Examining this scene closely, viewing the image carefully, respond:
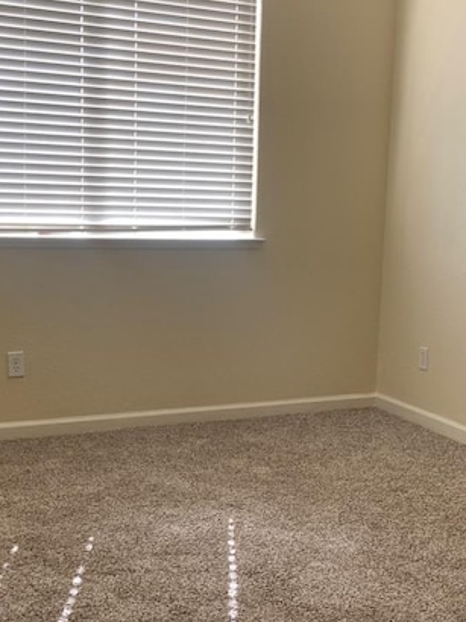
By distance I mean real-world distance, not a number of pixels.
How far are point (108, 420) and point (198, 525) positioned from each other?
49.6 inches

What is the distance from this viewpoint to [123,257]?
4234mm

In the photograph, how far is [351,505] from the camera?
3.36 metres

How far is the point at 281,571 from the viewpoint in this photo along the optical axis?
2768mm

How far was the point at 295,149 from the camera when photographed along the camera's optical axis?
454 centimetres

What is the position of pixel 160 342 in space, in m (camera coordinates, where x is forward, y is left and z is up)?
(4.35, 0.34, -0.15)

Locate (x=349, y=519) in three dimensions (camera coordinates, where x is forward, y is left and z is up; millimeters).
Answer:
(3215, -417, -745)

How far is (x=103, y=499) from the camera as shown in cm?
337

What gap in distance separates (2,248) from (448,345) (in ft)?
6.92

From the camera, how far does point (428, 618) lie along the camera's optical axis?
248cm

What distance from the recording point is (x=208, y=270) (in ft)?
14.5

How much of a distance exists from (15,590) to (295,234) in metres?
2.49

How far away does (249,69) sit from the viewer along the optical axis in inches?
174

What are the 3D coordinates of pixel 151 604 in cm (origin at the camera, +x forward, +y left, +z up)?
(254, 23, -82)

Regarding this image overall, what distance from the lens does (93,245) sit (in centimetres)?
416

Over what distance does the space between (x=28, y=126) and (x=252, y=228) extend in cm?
116

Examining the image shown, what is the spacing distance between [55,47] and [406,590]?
2.72m

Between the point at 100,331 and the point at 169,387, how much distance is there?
0.44 metres
